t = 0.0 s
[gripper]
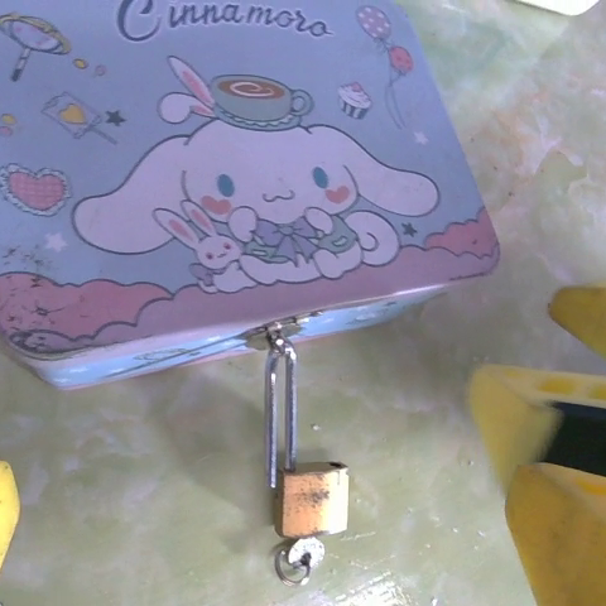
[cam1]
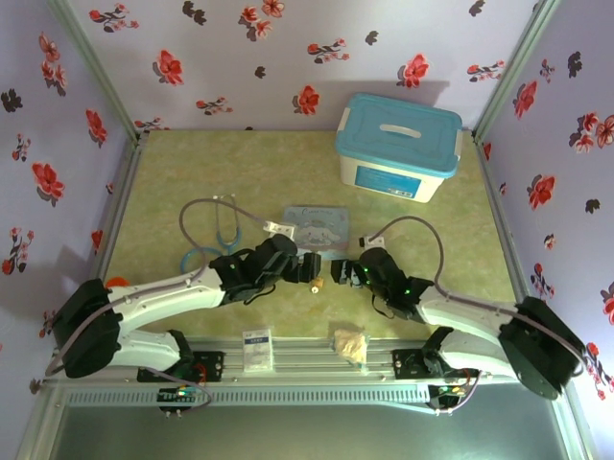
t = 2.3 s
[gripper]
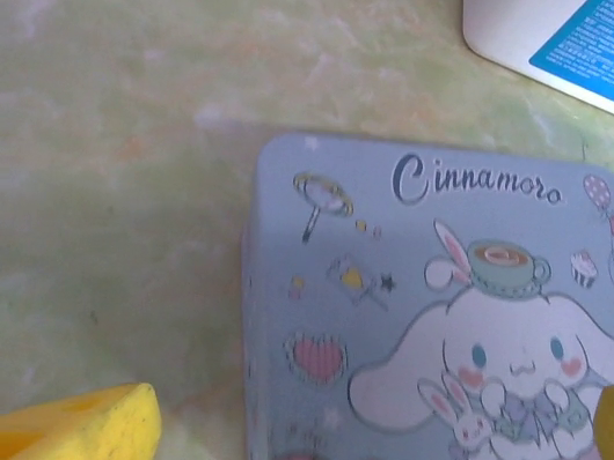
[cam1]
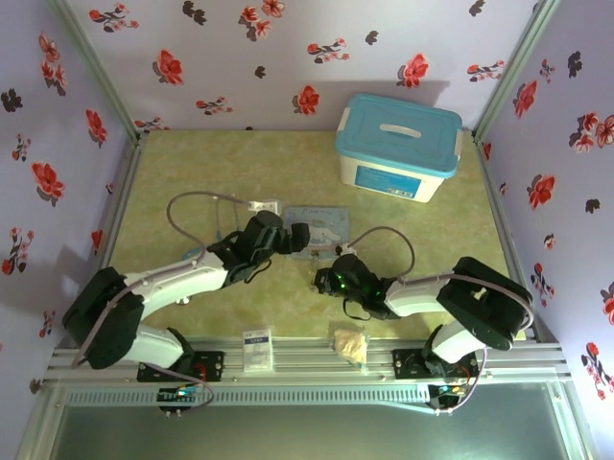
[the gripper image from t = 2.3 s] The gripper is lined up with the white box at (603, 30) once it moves 14.6 cm to the right and 4.7 cm up.
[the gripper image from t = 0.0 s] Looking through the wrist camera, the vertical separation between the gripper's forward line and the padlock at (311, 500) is 9.2 cm down.
